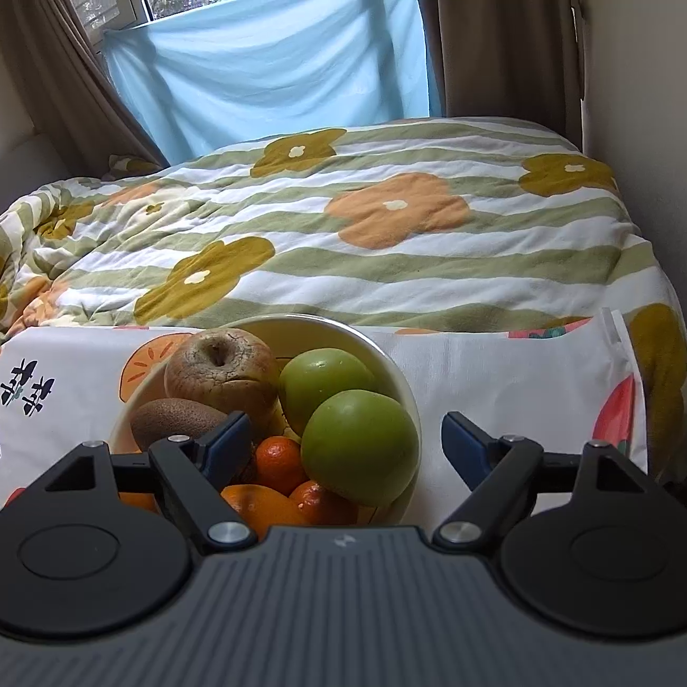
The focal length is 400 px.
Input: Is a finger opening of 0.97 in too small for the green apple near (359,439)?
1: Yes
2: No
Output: 1
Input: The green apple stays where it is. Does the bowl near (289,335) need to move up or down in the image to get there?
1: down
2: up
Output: 1
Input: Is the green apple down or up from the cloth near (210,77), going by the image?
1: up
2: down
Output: 2
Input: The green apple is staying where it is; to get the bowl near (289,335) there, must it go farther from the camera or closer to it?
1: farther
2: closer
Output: 2
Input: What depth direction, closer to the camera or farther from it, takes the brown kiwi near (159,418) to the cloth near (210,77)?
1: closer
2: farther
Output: 2
